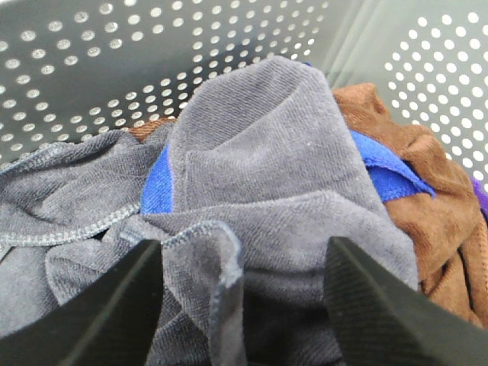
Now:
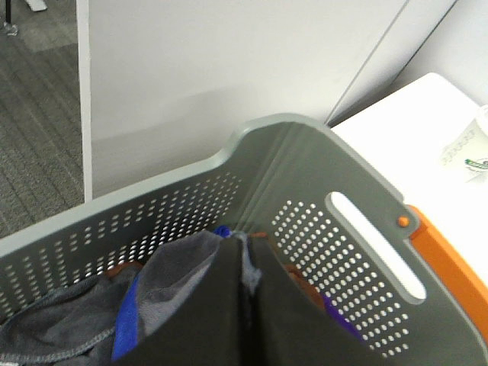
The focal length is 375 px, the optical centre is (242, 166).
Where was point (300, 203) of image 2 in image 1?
[445, 21]
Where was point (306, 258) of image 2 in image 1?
[443, 120]
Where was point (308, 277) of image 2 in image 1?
[441, 152]
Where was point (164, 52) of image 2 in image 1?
out of view
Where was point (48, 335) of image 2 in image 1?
[44, 208]
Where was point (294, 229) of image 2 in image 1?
[427, 71]
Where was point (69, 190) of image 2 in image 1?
hidden
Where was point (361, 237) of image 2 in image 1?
out of view
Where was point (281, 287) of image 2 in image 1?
on the gripper
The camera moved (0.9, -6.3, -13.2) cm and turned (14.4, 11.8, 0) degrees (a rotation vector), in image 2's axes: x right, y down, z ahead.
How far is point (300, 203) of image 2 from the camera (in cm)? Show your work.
Same point in image 1: (445, 21)
Lens distortion: small
With the camera's turn undone = (445, 21) rotated by (-14.4, -11.8, 0) degrees = (345, 129)
Disparity in y = 129 - 203 = -74 px
Pixels from centre = 129 - 166 = -37 px
Depth = (focal length × move down - pixels from centre × move ahead) / disparity = (375 × (-6.3) - (-37) × (-13.2)) / (-74) = (-2362.5 - 488.4) / (-74) = -2850.9 / (-74) = 38.5 cm
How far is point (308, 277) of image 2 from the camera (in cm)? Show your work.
Same point in image 1: (441, 152)
Lens distortion: small
With the camera's turn undone = (441, 152) rotated by (-14.4, -11.8, 0) degrees = (353, 245)
Disparity in x = 353 - 308 = 45 px
Pixels from centre = 353 - 242 = 111 px
Depth = (focal length × move right - pixels from centre × move ahead) / disparity = (375 × 0.9 - 111 × (-13.2)) / 45 = (337.5 - (-1465.2)) / 45 = 1802.7 / 45 = 40.1 cm
